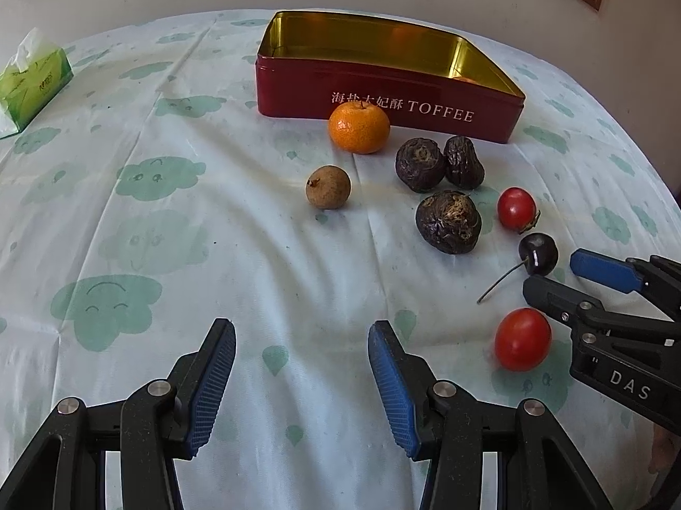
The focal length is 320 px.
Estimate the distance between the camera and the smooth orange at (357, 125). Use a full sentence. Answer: The distance from the camera to the smooth orange at (357, 125) comes out to 20 cm.
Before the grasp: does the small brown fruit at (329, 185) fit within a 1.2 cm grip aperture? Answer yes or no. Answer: no
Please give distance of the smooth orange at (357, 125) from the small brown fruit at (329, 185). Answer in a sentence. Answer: The distance from the smooth orange at (357, 125) to the small brown fruit at (329, 185) is 6 cm.
